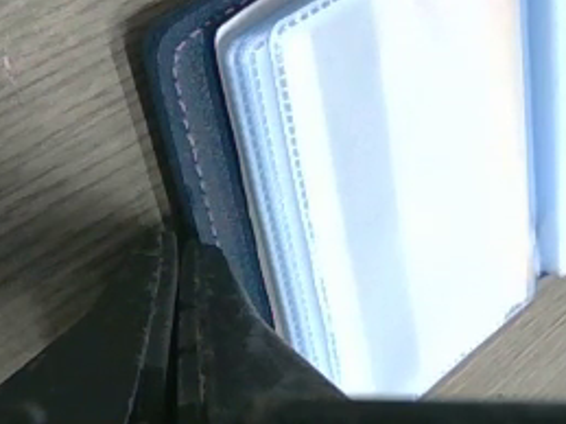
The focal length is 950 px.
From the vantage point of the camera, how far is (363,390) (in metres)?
0.183

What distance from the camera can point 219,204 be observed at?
146 mm

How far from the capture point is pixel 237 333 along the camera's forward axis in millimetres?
102

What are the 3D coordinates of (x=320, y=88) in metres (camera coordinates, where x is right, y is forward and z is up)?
(0.005, 0.145, 0.019)

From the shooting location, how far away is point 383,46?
0.497ft

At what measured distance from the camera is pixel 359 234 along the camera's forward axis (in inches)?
6.49

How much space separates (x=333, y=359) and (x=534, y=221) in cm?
5.8

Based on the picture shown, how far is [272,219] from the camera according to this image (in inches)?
5.93

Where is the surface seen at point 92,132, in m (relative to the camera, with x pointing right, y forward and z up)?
(-0.028, 0.134, 0.012)

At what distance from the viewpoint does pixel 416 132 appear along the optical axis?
0.542ft

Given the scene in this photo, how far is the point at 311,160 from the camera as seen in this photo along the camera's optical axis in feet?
0.490

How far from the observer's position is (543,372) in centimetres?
25.8

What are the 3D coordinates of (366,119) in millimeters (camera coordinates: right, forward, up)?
(13, 155, 15)

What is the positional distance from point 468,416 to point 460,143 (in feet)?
0.467
